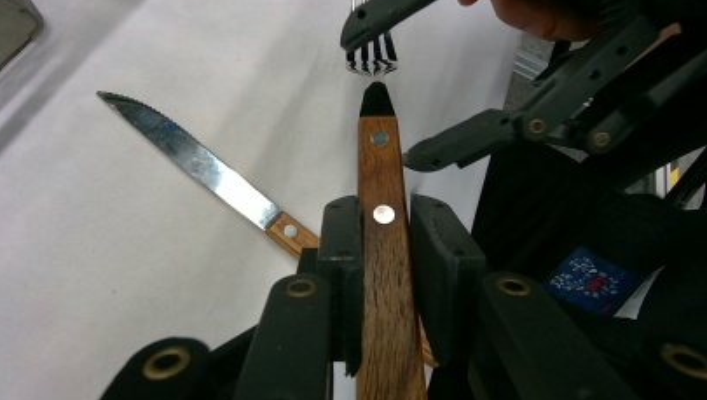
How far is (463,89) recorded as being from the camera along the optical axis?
0.236 metres

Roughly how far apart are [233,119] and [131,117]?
1.85 inches

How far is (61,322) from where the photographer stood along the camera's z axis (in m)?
0.148

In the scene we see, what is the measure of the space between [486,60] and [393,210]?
0.667ft

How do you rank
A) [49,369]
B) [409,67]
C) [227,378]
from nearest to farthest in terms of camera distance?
[227,378], [49,369], [409,67]

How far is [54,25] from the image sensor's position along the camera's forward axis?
0.188 meters

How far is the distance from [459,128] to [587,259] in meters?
0.170

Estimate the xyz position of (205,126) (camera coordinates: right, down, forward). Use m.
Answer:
(-0.074, -0.037, 0.189)

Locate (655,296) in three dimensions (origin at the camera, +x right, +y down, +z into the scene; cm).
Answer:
(17.9, 5.7, 22.4)

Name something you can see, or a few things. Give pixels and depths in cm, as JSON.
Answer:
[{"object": "fork", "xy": [383, 166], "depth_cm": 9.4}]

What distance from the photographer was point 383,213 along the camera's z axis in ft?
0.285

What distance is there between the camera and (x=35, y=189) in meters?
0.162

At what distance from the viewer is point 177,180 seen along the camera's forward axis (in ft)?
0.579

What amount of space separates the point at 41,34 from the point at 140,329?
154mm

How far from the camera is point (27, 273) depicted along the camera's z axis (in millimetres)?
151

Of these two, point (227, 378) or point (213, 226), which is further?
point (213, 226)

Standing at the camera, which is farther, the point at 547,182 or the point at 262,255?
the point at 547,182

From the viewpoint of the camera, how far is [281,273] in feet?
0.570
